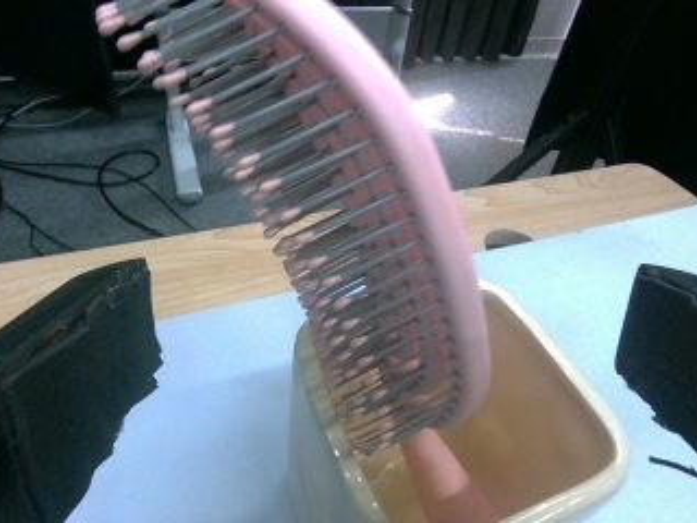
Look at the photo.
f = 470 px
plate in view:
no
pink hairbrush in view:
yes
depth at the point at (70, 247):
114.7 cm
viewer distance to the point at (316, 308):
9.4 cm
